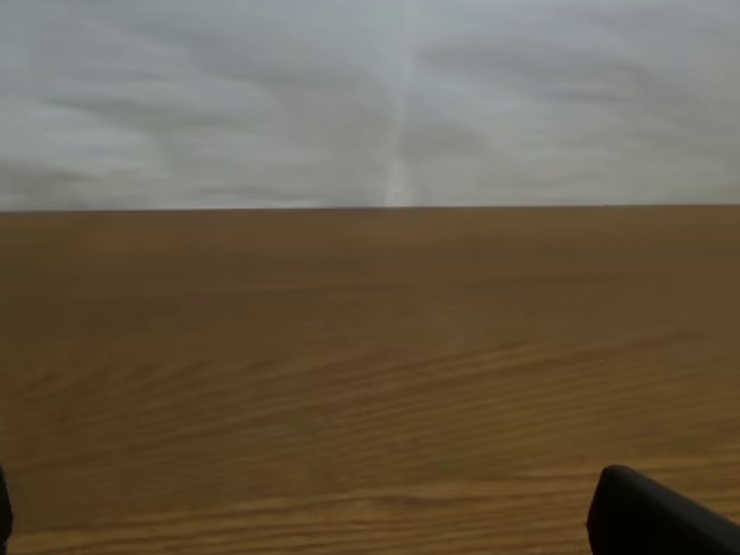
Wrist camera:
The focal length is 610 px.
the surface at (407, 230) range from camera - 64.7 centimetres.
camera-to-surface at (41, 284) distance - 45.7 centimetres.
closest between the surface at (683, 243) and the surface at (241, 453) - The surface at (241, 453).
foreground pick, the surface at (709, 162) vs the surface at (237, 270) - The surface at (237, 270).
